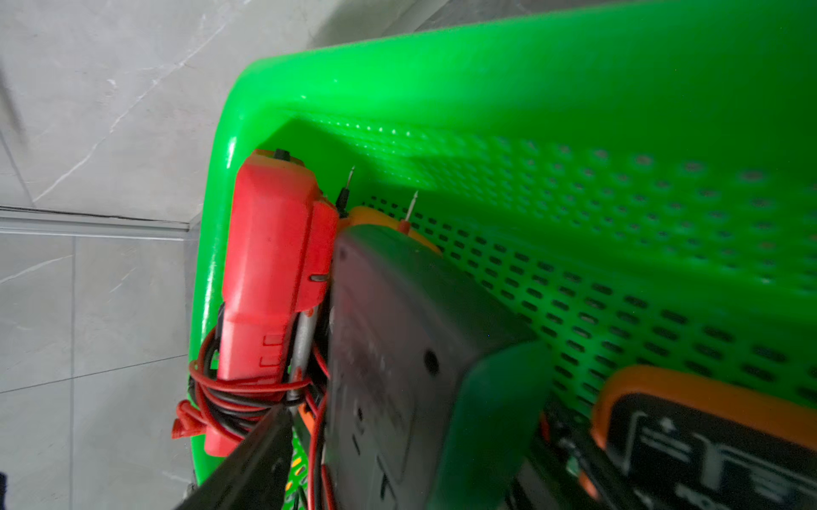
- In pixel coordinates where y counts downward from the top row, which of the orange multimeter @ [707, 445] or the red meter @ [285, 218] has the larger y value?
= the orange multimeter
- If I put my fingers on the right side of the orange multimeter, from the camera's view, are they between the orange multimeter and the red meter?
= no
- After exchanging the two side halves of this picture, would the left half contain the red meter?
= no
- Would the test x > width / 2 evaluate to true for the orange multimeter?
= yes
